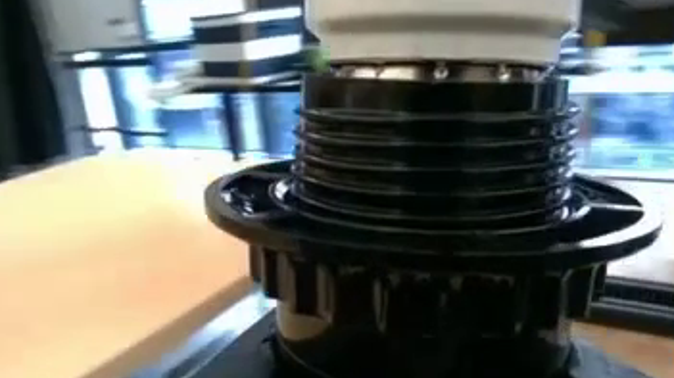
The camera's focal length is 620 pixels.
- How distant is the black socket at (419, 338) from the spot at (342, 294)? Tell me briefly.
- Around 0.4 in.
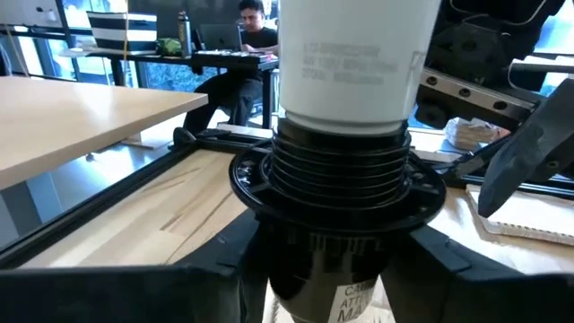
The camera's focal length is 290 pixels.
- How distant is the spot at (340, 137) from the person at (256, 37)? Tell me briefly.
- Around 105.4 in.
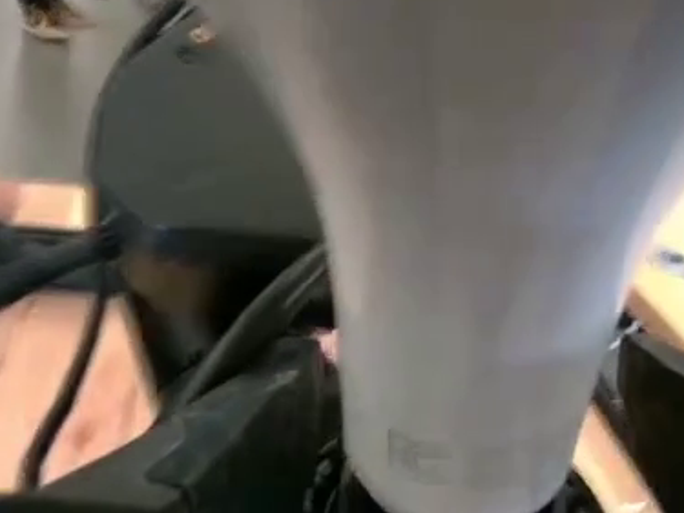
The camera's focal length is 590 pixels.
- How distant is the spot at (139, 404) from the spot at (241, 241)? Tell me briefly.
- Around 14.5 in.
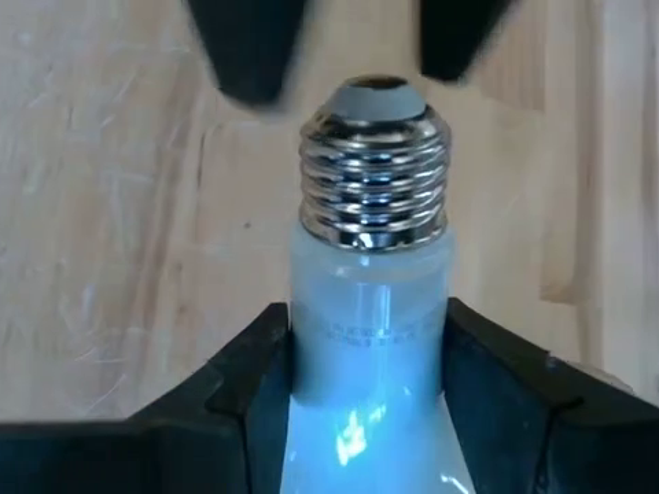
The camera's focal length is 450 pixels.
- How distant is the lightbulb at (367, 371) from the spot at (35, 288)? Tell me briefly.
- Around 5.5 in.
